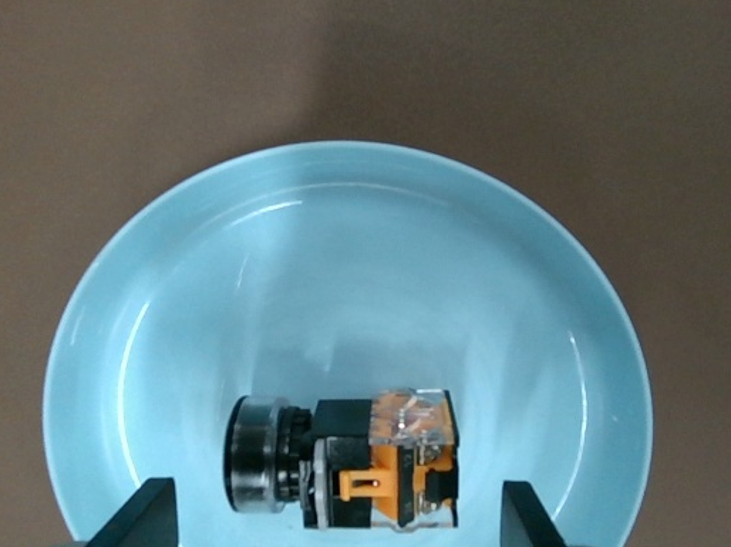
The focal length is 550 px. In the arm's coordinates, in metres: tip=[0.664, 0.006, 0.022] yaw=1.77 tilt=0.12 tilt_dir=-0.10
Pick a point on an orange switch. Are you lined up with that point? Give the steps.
Orange switch: at (340, 459)
Going straight down, the gripper lands at: (338, 511)
Offset right in the picture ≈ 0.002 m
Offset up in the picture ≈ 0.022 m
Picture right, in the arm's axes = (cos(yaw), sin(yaw)) = (cos(1.77), sin(1.77)) = (-0.198, 0.980)
Picture up, in the arm's axes = (-sin(yaw), cos(yaw)) = (-0.980, -0.198)
Move = offset right · picture right + offset up · picture up = 0.002 · (-0.198, 0.980) + 0.022 · (-0.980, -0.198) = (-0.022, -0.002) m
New position = tip + move = (0.664, 0.006) + (-0.022, -0.002) = (0.642, 0.004) m
Distance to move = √((-0.022)² + (-0.002)²) = 0.022 m
Lined up (within 0.02 m)? 0.022 ≥ 0.02, so no
